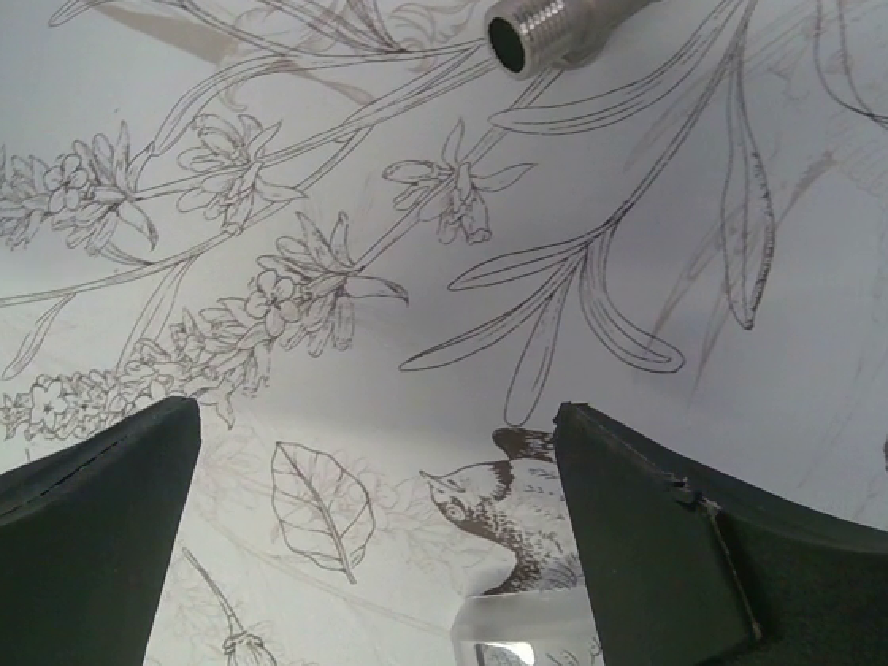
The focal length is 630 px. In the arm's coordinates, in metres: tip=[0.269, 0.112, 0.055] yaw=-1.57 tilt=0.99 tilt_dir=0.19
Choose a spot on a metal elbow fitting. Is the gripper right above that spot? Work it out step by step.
Metal elbow fitting: at (558, 19)
Going straight down, the gripper lands at: (412, 410)
Gap right in the image ≈ 0.049 m
Gap up in the image ≈ 0.095 m
Image right, in the arm's axes = (cos(yaw), sin(yaw)) = (cos(-1.57), sin(-1.57)) = (0.001, -1.000)
Image up, in the arm's axes = (-sin(yaw), cos(yaw)) = (1.000, 0.001)
Move = gap right · image right + gap up · image up = 0.049 · (0.001, -1.000) + 0.095 · (1.000, 0.001) = (0.095, -0.049) m
Goal = tip + move = (0.269, 0.112) + (0.095, -0.049) = (0.364, 0.063) m
Length of the move = √(0.095² + (-0.049)²) = 0.107 m
Lined up (within 0.02 m)? 0.107 ≥ 0.02, so no
